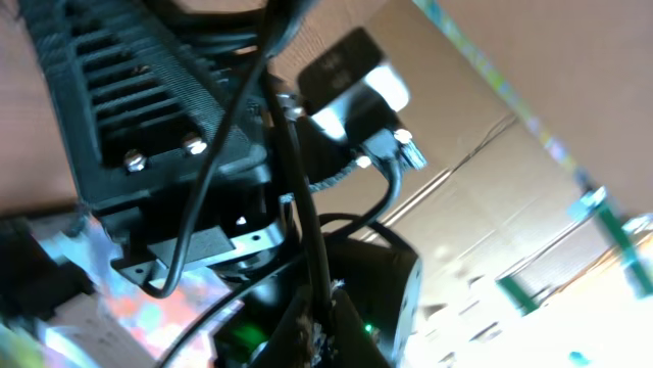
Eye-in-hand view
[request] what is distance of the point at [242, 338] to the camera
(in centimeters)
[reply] Around 20.3 cm.
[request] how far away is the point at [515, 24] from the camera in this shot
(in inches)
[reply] Around 23.6 in.
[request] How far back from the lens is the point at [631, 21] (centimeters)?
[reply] Around 40.9 cm.
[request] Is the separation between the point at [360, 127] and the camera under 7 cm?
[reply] No.
